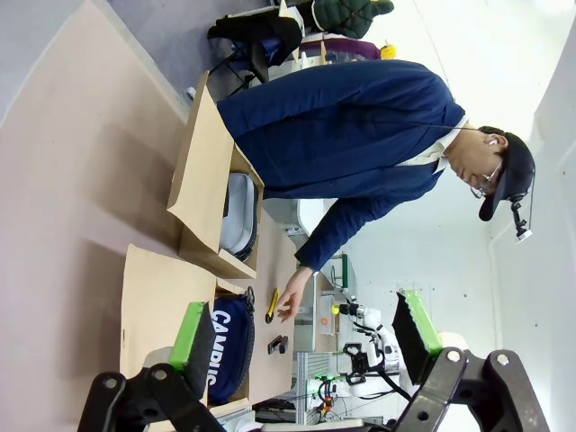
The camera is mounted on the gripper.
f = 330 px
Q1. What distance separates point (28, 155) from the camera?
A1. 28.7 centimetres.

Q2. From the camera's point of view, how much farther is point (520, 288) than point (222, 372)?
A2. 187.0 centimetres.

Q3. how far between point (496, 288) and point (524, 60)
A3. 229.4 centimetres.

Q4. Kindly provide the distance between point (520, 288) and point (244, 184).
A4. 291.2 centimetres.

